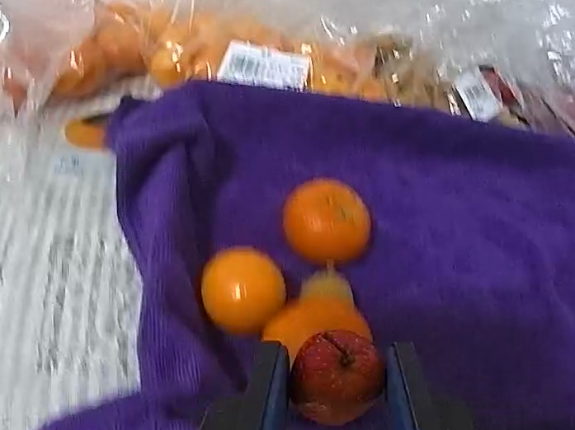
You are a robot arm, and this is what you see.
What's the minimum gripper opening that fits around the small red apple-like fruit at (336, 379)? Reply in plain English. For the small red apple-like fruit at (336, 379), the width is 0.021 m.
camera to the round orange at (244, 290) distance pls
Reply in plain English. The range from the camera to the round orange at (244, 290) is 0.192 m.
Which would the camera see as farther away: the purple towel at (478, 268) or the small red apple-like fruit at (336, 379)? Reply in plain English. Of the purple towel at (478, 268) and the small red apple-like fruit at (336, 379), the one sitting further away is the purple towel.
